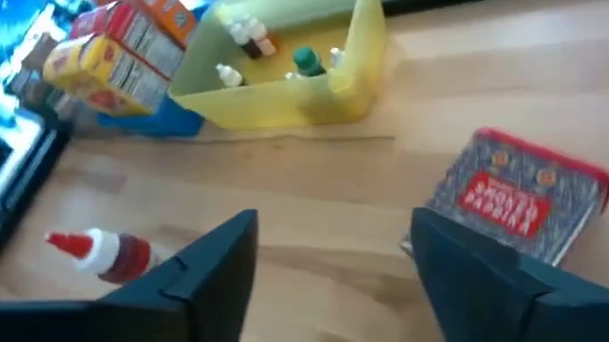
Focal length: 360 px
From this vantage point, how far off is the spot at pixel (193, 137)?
40.1 centimeters.
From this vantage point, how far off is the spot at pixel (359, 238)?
24.9 centimeters.
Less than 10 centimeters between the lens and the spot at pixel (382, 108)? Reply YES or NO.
NO.
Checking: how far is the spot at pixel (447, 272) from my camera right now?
8.6 centimeters.
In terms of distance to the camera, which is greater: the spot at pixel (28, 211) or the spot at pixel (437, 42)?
The spot at pixel (28, 211).
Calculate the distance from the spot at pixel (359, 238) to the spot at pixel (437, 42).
17.3 centimeters.
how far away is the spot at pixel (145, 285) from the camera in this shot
6.2 centimeters.
